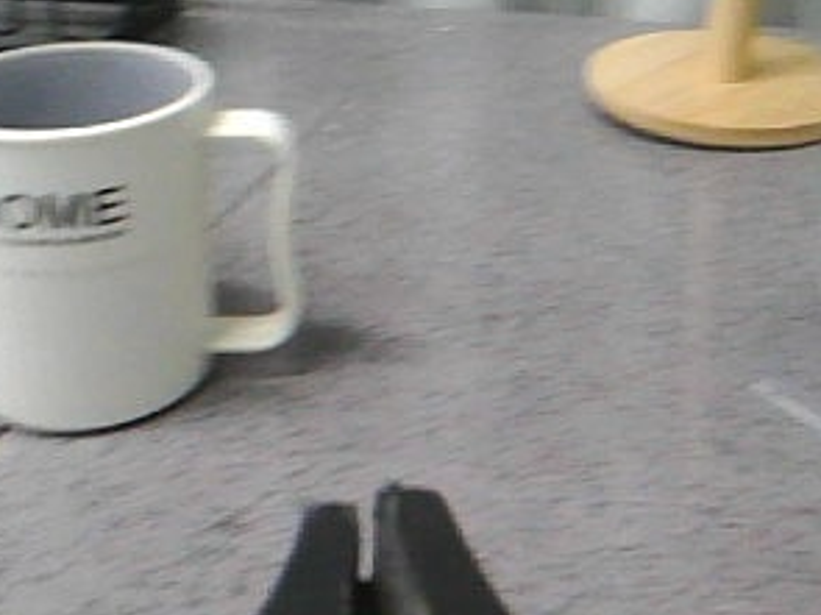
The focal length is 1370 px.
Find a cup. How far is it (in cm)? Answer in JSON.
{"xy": [62, 148], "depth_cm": 36.3}
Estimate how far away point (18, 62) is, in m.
0.418
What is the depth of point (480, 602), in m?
0.093
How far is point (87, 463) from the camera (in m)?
0.392
